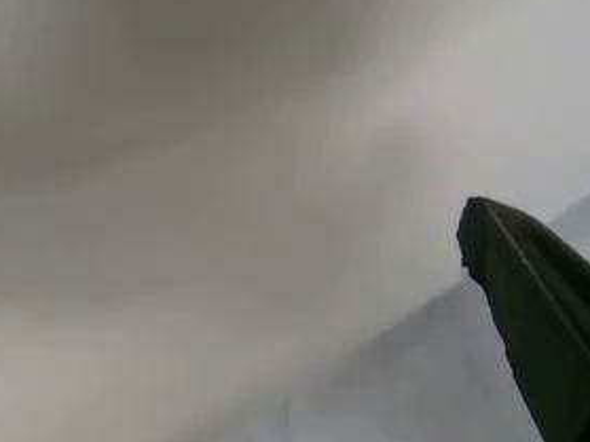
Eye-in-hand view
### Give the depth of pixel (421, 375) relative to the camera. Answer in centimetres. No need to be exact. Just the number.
61

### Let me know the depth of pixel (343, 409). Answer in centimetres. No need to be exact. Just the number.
63

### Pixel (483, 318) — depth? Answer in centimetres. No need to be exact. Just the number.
61

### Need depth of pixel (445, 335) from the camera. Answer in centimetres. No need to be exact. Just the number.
61

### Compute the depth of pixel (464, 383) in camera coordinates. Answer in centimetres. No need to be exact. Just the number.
60

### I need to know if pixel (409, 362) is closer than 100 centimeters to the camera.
yes

